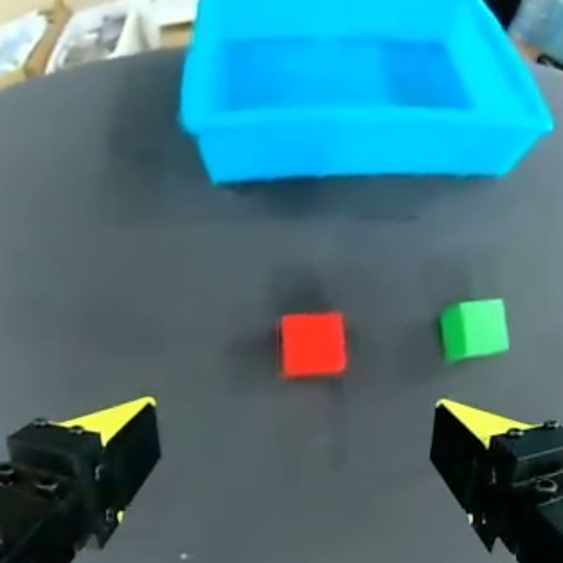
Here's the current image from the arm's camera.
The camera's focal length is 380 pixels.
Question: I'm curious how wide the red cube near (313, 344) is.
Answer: 3.3 cm.

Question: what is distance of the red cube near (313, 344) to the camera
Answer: 18.9 cm.

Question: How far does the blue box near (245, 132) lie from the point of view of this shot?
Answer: 19.8 cm.

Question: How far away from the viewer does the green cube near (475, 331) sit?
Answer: 19.3 cm.

